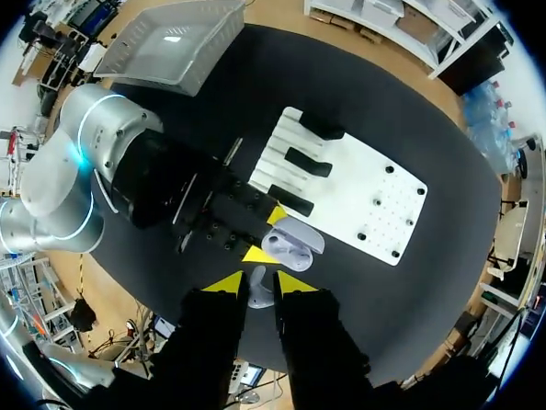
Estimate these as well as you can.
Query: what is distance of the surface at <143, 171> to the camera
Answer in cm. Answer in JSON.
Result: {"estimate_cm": 10.3}
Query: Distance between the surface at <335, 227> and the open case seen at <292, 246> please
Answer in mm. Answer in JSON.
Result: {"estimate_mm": 145}
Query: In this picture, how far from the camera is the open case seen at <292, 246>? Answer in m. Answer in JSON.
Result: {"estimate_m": 0.169}
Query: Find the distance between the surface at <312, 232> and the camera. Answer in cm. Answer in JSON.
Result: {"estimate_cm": 16.1}
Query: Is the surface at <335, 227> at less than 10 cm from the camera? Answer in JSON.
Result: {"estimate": false}
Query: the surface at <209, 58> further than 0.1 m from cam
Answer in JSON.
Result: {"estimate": true}
